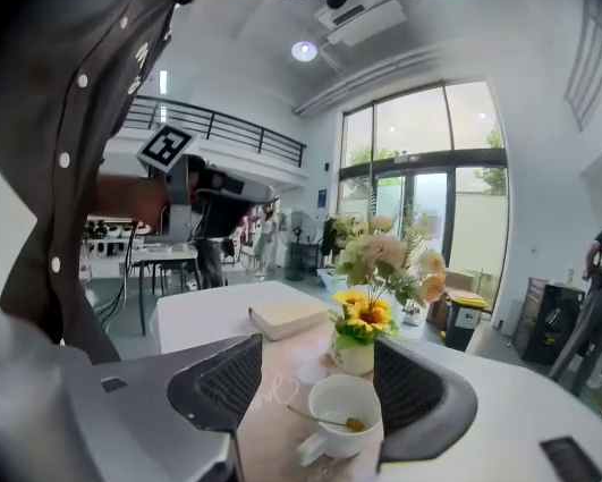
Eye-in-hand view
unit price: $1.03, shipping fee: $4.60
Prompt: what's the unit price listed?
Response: $1.03 per unit

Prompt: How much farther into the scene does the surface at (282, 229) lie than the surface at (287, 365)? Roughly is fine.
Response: It's 4554 mm deeper.

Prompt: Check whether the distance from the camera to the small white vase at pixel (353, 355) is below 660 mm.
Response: Yes

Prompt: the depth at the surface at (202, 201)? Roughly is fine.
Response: That's 212 mm.

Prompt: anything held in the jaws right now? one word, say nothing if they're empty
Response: Nothing

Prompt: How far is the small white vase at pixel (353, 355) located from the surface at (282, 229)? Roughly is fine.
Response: Around 4659 mm.

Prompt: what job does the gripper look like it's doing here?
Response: Probably reaching for a tabletop item

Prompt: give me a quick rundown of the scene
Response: A two-jawed gripper is over a light-colored table with flowers in a pot and a few other items on it. The room is bright and high-ceilinged, with tall windows, a railed upper level and another table in the back. A person in a dark buttoned shirt is close by on the left, and other people are further back.

